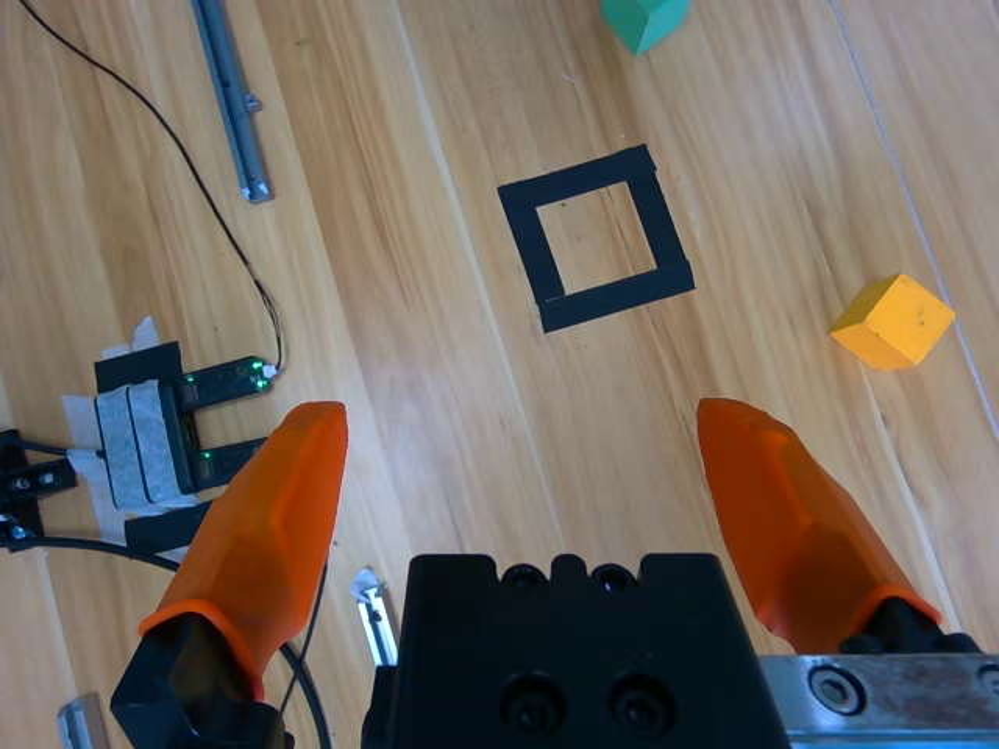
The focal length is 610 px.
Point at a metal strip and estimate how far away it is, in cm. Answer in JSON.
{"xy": [228, 94], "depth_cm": 39.3}
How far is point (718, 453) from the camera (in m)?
0.141
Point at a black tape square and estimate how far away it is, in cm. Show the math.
Position in the image: (576, 173)
Edges: (572, 165), (621, 310)
Apparent size = √((621 − 572)² + (310 − 165)²) = 153 px
True size ≈ 10.2 cm
Distance = focal length × true size ÷ apparent size = 610 × 10.2 ÷ 153 = 40.7 cm
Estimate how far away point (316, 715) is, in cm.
37.0
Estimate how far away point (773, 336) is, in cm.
39.2
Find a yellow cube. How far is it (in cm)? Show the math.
Position in the image: (892, 320)
Edges: (857, 296), (928, 352)
Apparent size = √((928 − 857)² + (352 − 296)²) = 90 px
True size ≈ 5.2 cm
Distance = focal length × true size ÷ apparent size = 610 × 5.2 ÷ 90 = 35.2 cm
